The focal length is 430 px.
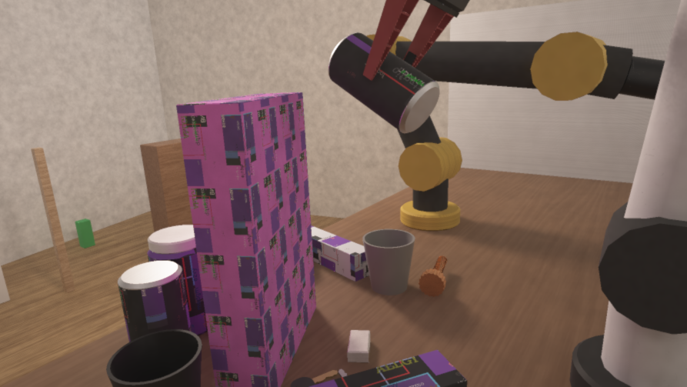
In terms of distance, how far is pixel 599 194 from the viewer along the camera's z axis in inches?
43.83

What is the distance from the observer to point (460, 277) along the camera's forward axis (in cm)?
69.7

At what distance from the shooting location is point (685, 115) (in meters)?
0.330

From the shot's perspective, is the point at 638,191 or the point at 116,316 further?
the point at 116,316

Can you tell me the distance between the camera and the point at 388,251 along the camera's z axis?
0.619 meters

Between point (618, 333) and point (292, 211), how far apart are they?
351mm

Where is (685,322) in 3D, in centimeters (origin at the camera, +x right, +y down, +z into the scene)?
(27.6, 10.4, 34.7)

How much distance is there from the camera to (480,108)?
4.593ft

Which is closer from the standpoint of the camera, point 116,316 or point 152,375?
point 152,375

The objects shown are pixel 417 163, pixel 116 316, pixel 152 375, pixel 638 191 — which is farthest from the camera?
pixel 116 316

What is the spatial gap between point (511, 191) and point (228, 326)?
3.144ft

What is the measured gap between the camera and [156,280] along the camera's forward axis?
455mm

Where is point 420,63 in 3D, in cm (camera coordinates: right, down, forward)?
(14.9, -25.1, 83.0)

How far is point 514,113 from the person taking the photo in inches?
52.88

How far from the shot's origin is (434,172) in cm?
86.8

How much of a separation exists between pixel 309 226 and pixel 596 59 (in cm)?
47.1

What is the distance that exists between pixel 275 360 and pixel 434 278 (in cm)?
27.9

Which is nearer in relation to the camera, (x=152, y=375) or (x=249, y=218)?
(x=249, y=218)

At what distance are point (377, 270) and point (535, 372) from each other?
246 mm

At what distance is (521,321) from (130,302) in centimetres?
47.7

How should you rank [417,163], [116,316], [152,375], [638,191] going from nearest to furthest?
[638,191] < [152,375] < [417,163] < [116,316]

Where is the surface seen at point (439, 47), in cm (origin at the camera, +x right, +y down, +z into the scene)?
(18.1, -27.4, 80.5)

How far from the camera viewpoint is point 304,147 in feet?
1.815
